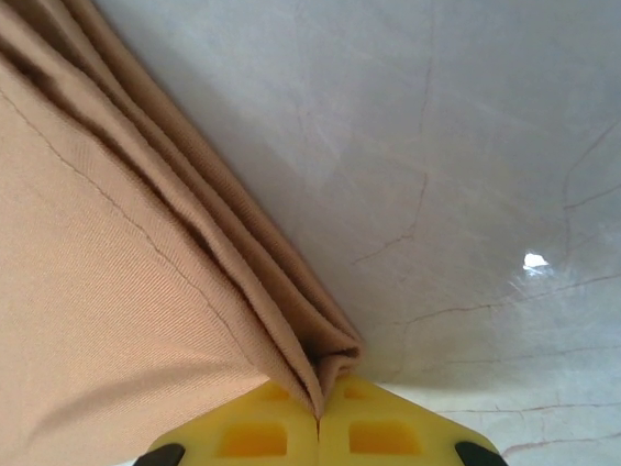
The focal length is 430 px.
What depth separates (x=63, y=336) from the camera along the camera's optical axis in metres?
0.110

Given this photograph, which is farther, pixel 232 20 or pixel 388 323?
pixel 388 323

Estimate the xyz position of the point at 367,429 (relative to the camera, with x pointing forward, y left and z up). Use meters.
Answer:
(0.071, -0.009, -0.032)

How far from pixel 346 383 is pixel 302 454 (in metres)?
0.025

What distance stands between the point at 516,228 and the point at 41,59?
0.263 feet

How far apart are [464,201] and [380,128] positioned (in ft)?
0.055

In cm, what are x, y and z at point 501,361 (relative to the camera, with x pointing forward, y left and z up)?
(7.9, -3.5, -2.3)

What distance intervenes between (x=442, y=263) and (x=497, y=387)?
30 mm

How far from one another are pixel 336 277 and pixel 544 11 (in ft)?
0.170

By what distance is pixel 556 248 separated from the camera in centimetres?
6.4

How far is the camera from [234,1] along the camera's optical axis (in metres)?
0.060

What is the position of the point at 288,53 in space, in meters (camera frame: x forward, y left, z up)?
(0.062, 0.003, 0.026)

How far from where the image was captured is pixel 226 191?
0.247 ft

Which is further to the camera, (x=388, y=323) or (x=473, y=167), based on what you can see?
(x=388, y=323)

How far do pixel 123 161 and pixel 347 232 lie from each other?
4.1 centimetres

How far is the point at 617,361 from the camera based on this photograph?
0.070 metres

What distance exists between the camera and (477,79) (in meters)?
0.055

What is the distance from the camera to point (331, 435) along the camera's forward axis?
2.56 inches

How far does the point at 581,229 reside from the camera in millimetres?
61

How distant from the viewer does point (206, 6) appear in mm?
62
